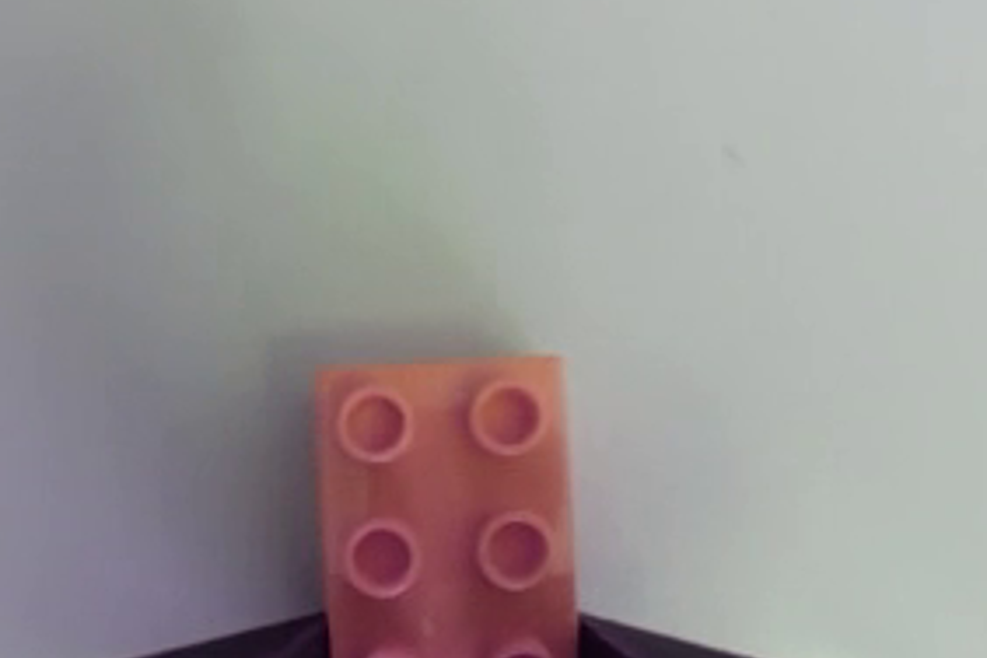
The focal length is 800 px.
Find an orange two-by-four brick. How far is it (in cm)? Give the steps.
Position in the image: (453, 603)
Endpoints: (325, 606), (577, 593)
Size in the image = √((577 − 325)² + (606 − 593)²) = 252 px
Physical size ≈ 3.0 cm
Distance = focal length × physical size / size in the image = 800 × 3.0 / 252 = 9.5 cm
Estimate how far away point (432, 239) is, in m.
0.120
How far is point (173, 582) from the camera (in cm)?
11.4
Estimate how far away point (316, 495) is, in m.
0.116
